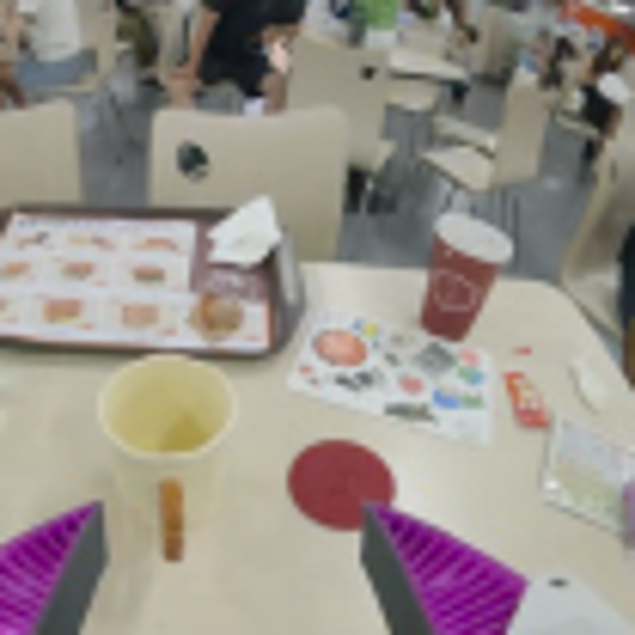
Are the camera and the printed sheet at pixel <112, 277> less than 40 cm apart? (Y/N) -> N
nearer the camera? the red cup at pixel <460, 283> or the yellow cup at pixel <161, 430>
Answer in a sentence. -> The yellow cup is nearer the lens.
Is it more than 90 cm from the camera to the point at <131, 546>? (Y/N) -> N
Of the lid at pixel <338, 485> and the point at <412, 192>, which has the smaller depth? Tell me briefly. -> The lid at pixel <338, 485>, by the look of it.
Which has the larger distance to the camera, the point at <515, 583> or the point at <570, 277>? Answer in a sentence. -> The farther one is the point at <570, 277>.
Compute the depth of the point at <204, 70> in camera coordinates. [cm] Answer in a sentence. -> It's roughly 250.5 cm from the lens.
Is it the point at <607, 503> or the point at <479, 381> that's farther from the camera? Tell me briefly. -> Looks like the point at <479, 381>.
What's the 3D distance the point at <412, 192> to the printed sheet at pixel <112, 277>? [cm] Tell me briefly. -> Best guess: 274.0 cm.
